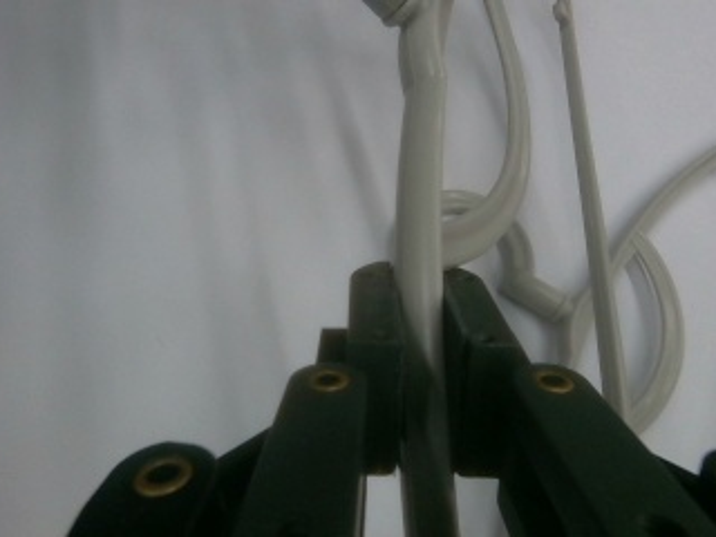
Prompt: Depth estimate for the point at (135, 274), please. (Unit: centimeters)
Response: Seen from the camera, the point at (135, 274) lies at a depth of 19.6cm.

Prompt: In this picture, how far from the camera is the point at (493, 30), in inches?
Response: Looking through the camera, the point at (493, 30) is about 10.9in away.

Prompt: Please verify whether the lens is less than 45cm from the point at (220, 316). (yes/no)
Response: yes

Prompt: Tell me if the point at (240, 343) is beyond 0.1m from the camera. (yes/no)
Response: yes

